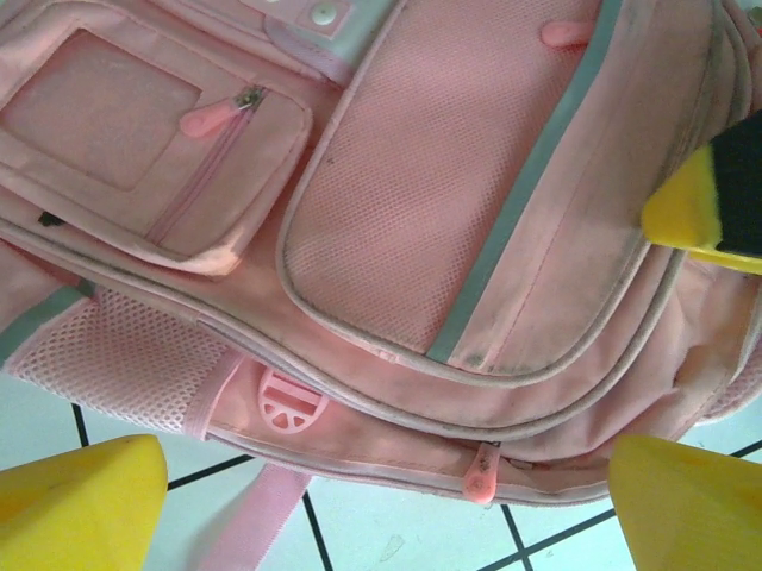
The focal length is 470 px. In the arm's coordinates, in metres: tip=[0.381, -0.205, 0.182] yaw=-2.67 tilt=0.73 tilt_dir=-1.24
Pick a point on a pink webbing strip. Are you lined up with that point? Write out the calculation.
Pink webbing strip: pixel (270, 499)
Where the gripper would land if lowered vertically: (354, 435)
Error right in the image: about -0.039 m
Error up in the image: about -0.034 m
Image right, in the arm's axes = (cos(yaw), sin(yaw)) = (cos(-2.67), sin(-2.67)) = (-0.891, -0.454)
Image up, in the arm's axes = (-sin(yaw), cos(yaw)) = (0.454, -0.891)
Move = error right * image right + error up * image up = -0.039 * (-0.891, -0.454) + (-0.034) * (0.454, -0.891) = (0.019, 0.048) m
New position = tip + move = (0.381, -0.205) + (0.019, 0.048) = (0.400, -0.157) m
Distance to move = sqrt(0.019^2 + 0.048^2) = 0.052 m
Lined up (within 0.02 m)? 0.052 >= 0.02, so no
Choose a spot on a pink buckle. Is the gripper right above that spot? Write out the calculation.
Pink buckle: pixel (292, 407)
Where the gripper would land if lowered vertically: (354, 435)
Error right in the image: about -0.025 m
Error up in the image: about 0.012 m
Image right, in the arm's axes = (cos(yaw), sin(yaw)) = (cos(-2.67), sin(-2.67)) = (-0.891, -0.454)
Image up, in the arm's axes = (-sin(yaw), cos(yaw)) = (0.454, -0.891)
Move = error right * image right + error up * image up = -0.025 * (-0.891, -0.454) + 0.012 * (0.454, -0.891) = (0.028, 0.001) m
New position = tip + move = (0.381, -0.205) + (0.028, 0.001) = (0.409, -0.204) m
Distance to move = sqrt(0.028^2 + 0.001^2) = 0.028 m
Lined up (within 0.02 m)? 0.028 >= 0.02, so no
